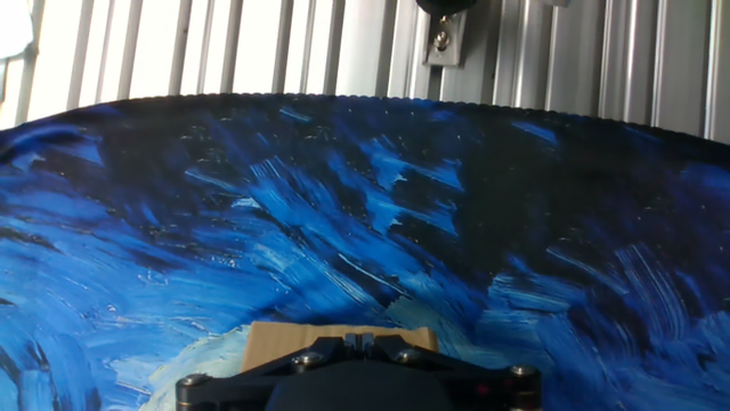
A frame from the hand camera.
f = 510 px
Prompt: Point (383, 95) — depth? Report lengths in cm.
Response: Roughly 38.2 cm.

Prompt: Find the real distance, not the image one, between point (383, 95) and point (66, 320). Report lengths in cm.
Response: It's about 28.4 cm.

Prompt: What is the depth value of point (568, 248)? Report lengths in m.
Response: Estimated at 0.364 m.

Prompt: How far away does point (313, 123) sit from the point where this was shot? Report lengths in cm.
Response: 37.8 cm, roughly.

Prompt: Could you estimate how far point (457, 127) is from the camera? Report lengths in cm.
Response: 37.1 cm, roughly.

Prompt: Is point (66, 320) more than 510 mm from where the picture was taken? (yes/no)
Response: no

